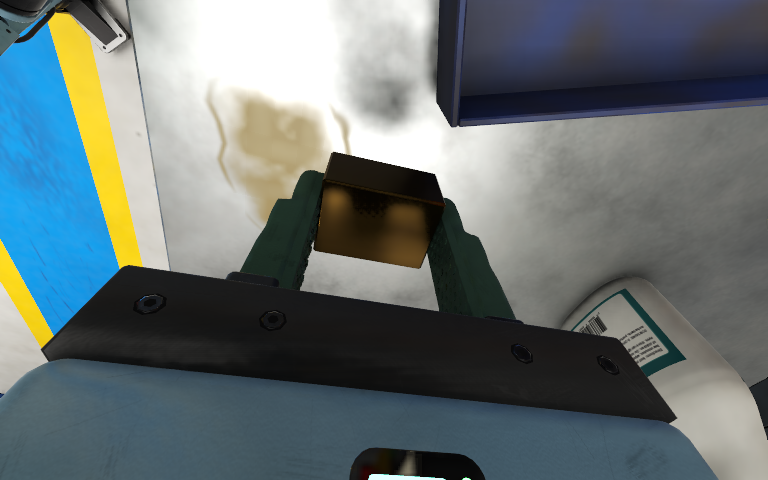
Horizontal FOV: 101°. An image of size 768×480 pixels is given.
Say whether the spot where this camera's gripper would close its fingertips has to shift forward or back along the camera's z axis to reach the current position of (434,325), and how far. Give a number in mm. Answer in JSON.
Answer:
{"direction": "back", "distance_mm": 85}

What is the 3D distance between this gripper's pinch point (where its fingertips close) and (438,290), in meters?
0.05

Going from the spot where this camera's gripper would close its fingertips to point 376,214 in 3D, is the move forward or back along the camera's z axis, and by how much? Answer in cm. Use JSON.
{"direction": "back", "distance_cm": 2.2}

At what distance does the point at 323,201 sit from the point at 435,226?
48mm

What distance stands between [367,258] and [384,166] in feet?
0.14

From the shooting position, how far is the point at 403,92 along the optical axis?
19.6cm

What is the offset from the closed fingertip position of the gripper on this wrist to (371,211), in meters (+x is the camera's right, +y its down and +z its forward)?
(-0.002, 0.006, -0.023)

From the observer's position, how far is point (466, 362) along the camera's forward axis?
6.1cm

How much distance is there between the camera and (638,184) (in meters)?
0.24

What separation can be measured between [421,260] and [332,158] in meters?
0.06

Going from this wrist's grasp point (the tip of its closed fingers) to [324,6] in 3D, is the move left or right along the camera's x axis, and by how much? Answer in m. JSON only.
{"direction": "left", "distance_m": 0.029}

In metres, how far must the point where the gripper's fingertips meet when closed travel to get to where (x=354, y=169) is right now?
0.02

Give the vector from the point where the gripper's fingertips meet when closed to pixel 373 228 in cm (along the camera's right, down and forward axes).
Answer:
(-0.1, 1.3, -1.8)

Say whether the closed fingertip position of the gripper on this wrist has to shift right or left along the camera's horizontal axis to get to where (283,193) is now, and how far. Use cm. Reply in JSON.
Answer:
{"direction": "left", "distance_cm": 7.2}

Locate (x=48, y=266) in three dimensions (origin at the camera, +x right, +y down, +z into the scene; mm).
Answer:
(-1471, 116, 1388)

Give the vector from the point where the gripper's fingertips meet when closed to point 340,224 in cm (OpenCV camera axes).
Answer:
(-1.5, 1.1, -1.9)

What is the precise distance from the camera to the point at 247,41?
7.04 inches

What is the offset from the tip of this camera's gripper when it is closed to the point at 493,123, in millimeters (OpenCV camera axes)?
(58, -41, 8)

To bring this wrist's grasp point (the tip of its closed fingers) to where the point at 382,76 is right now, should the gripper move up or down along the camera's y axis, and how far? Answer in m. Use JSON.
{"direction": "up", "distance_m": 0.081}

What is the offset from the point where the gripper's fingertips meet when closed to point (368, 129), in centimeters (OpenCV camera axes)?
(-0.7, -5.5, 5.8)
